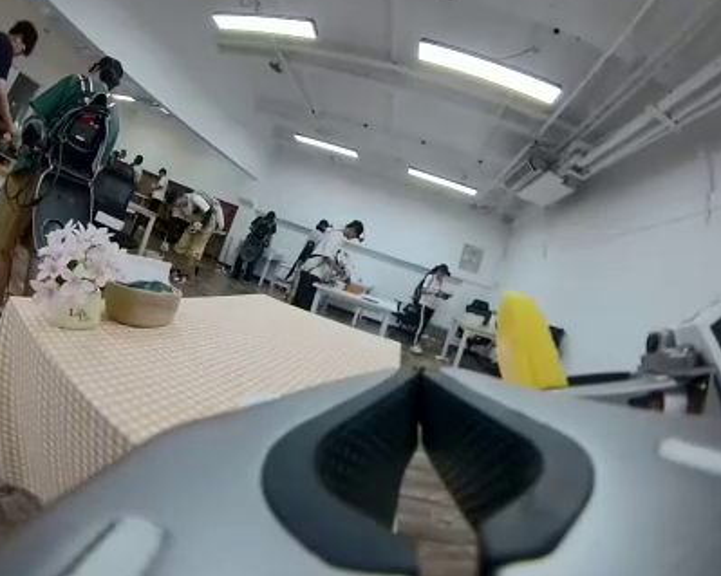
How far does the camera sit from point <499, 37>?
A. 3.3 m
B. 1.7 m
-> B
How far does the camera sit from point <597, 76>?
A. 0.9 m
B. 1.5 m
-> B
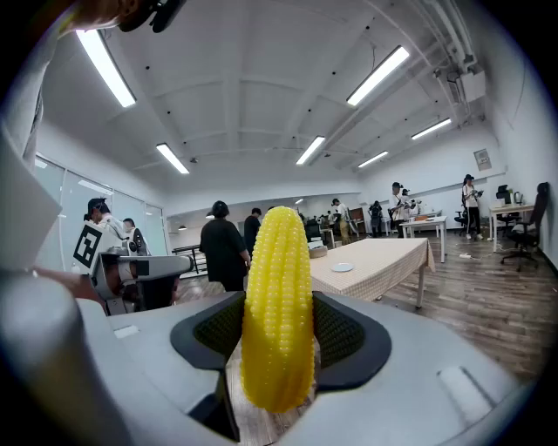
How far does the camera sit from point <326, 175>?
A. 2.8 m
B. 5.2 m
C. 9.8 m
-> B
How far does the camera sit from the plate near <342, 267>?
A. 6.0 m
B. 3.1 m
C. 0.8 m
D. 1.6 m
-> C
